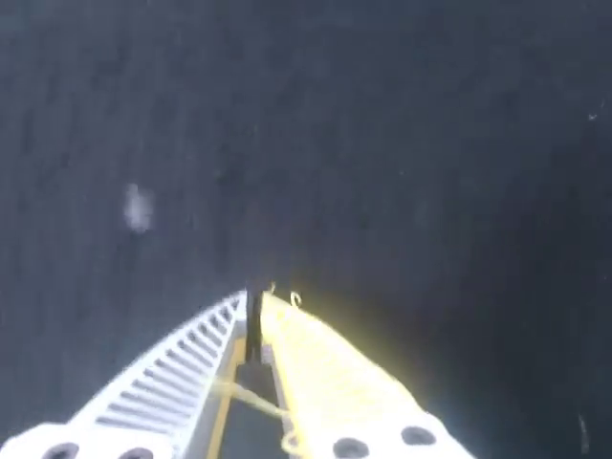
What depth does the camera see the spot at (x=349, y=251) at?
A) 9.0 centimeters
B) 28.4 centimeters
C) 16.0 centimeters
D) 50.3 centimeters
C) 16.0 centimeters
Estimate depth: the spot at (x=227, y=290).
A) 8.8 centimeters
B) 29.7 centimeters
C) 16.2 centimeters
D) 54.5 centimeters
C) 16.2 centimeters
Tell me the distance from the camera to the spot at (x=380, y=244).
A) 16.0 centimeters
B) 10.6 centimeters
A) 16.0 centimeters
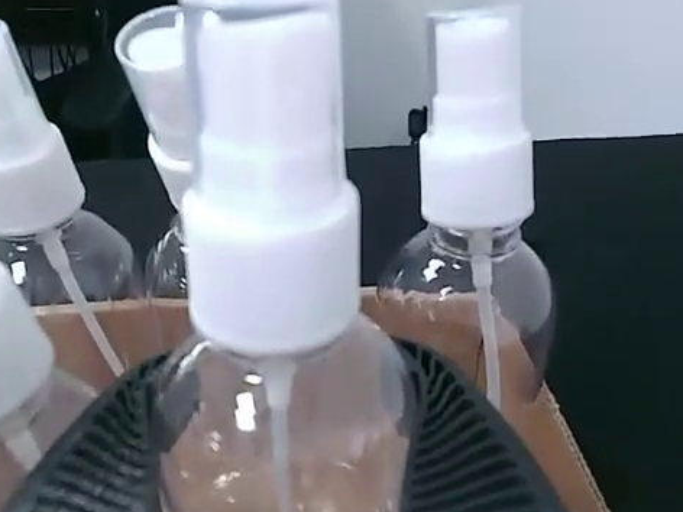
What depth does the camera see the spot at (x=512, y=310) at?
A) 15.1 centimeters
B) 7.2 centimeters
A) 15.1 centimeters
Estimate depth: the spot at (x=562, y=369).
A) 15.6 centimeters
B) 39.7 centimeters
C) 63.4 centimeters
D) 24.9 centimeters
D) 24.9 centimeters
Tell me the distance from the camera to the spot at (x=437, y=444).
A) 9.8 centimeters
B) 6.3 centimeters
A) 9.8 centimeters
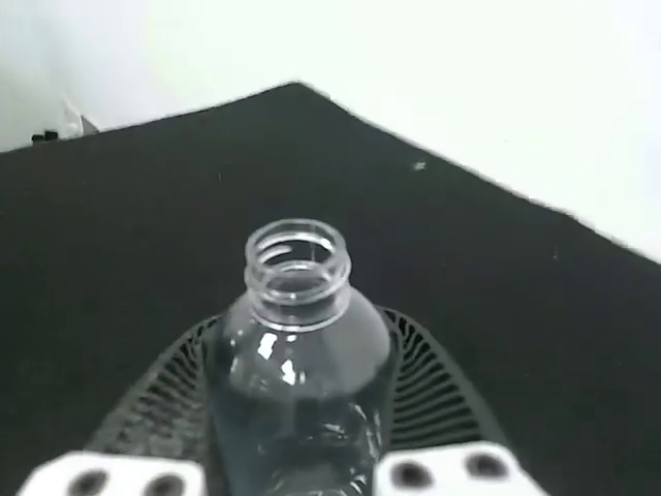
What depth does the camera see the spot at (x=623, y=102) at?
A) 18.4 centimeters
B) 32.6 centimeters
B) 32.6 centimeters
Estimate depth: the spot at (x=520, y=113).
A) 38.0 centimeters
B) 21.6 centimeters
A) 38.0 centimeters
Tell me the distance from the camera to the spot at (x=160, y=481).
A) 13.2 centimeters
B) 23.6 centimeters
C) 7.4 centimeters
C) 7.4 centimeters
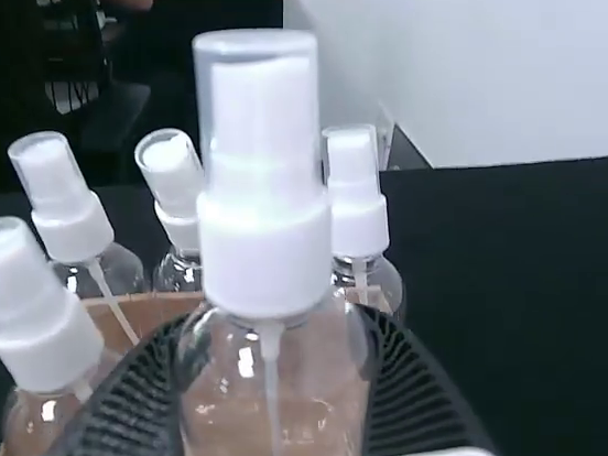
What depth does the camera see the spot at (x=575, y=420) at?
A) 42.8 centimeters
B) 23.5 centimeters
B) 23.5 centimeters
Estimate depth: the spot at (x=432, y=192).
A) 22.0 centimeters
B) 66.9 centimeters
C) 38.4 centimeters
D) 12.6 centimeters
C) 38.4 centimeters
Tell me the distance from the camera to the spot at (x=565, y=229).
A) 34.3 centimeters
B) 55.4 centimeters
A) 34.3 centimeters
